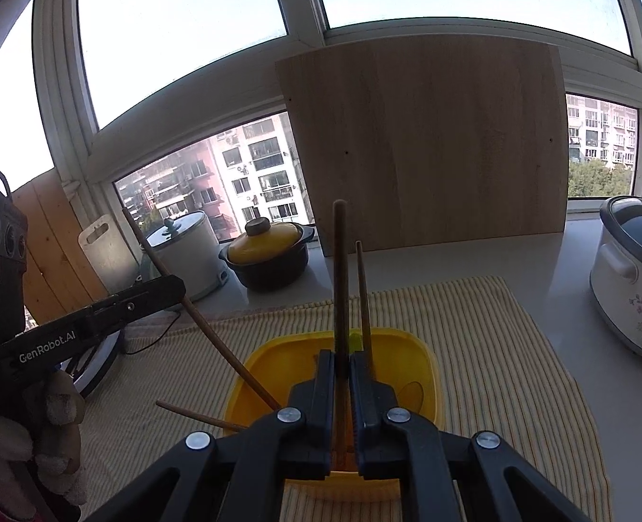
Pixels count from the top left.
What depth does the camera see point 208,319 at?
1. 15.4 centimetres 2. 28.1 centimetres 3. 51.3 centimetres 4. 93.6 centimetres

3

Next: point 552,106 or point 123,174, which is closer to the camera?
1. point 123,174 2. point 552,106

2

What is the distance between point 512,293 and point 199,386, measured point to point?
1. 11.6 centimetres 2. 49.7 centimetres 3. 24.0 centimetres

2

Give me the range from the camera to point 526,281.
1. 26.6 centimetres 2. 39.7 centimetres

2

